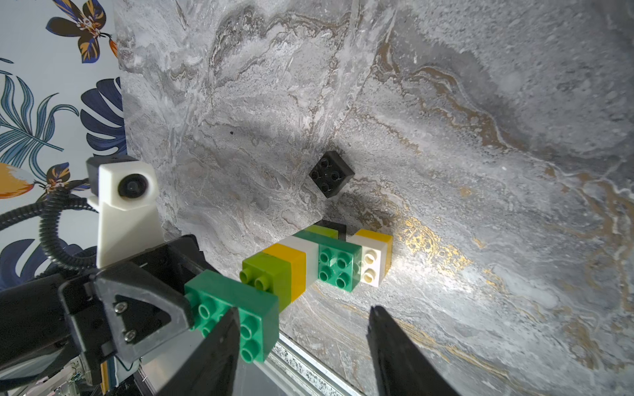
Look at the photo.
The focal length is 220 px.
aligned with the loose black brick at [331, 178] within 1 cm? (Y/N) N
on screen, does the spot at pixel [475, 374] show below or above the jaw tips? below
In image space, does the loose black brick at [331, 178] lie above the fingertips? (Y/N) Y
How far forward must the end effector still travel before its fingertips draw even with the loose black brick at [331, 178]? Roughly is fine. 0.14 m
